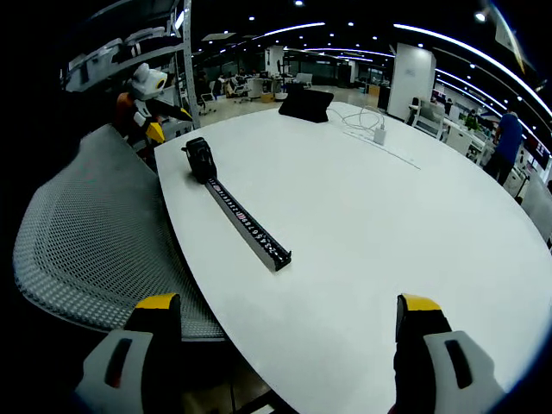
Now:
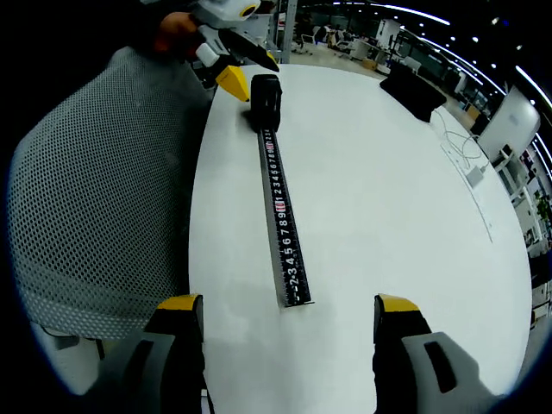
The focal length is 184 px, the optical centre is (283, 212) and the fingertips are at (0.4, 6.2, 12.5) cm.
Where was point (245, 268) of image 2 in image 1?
[234, 259]
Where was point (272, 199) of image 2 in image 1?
[234, 214]
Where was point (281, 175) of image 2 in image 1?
[233, 200]
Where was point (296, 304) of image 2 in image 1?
[283, 264]
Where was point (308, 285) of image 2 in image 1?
[282, 246]
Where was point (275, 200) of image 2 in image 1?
[236, 214]
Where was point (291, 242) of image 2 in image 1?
[259, 231]
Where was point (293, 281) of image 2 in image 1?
[272, 250]
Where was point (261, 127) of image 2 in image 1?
[205, 179]
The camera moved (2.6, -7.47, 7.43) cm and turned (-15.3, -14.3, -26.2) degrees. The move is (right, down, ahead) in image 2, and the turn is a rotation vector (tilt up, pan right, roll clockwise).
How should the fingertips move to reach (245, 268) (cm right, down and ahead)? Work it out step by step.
In image 1: (234, 259)
Lens distortion: small
Corrected for the turn = (234, 259) rotated by (15.3, 14.3, 26.2) degrees = (276, 195)
Disparity in y = 195 - 268 = -73 px
Pixels from centre = 195 - 212 = -17 px
Depth = (focal length * move down - pixels from centre * move ahead) / disparity = (184 * (-7.47) - (-17) * 7.43) / (-73) = (-1374.48 - (-126.31)) / (-73) = -1248.17 / (-73) = 17.1 cm
Right of the camera: about -3.7 cm
Down from the camera: about 5.5 cm
From the fingertips = (right, down, depth) - fingertips = (-3.7, 5.5, 17.1) - (0.4, 6.2, 12.5) = (-4.1, -0.7, 4.6) cm
Is that point where the fingertips would close? no
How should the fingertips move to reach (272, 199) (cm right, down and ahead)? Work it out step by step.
In image 1: (234, 214)
Lens distortion: small
Corrected for the turn = (234, 214) rotated by (15.3, 14.3, 26.2) degrees = (294, 154)
Disparity in y = 154 - 199 = -45 px
Pixels from centre = 154 - 212 = -58 px
Depth = (focal length * move down - pixels from centre * move ahead) / disparity = (184 * (-7.47) - (-58) * 7.43) / (-45) = (-1374.48 - (-430.94)) / (-45) = -943.54 / (-45) = 21.0 cm
Right of the camera = (x - centre x) * depth / focal length = (272 - 283) * 21.0 / 184 = -1.3 cm
Down from the camera = (y - centre y) * depth / focal length = (199 - 212) * 21.0 / 184 = -1.5 cm
From the fingertips = (right, down, depth) - fingertips = (-1.3, -1.5, 21.0) - (0.4, 6.2, 12.5) = (-1.7, -7.7, 8.5) cm
Is that point where the fingertips would close? no
